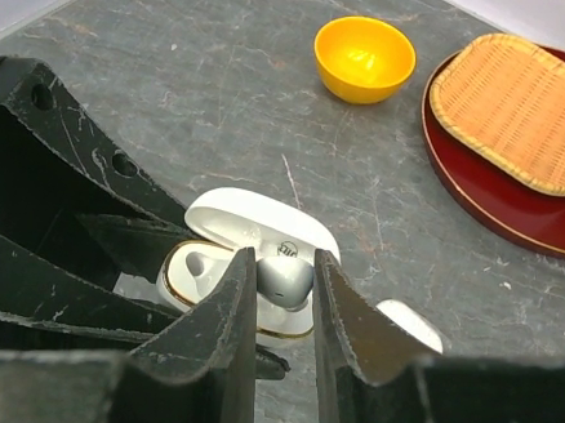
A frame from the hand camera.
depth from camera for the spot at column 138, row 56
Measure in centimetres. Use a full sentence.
From where the picture was taken, the spot at column 138, row 56 is about 58.8 cm away.
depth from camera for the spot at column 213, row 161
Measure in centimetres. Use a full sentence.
From where the picture was taken, the spot at column 213, row 161 is about 52.0 cm away.
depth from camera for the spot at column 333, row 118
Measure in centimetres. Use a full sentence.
From where the picture was taken, the spot at column 333, row 118 is about 56.4 cm away.
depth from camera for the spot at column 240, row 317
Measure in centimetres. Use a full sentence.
From where the picture was taken, the spot at column 240, row 317 is about 9.7 cm away.
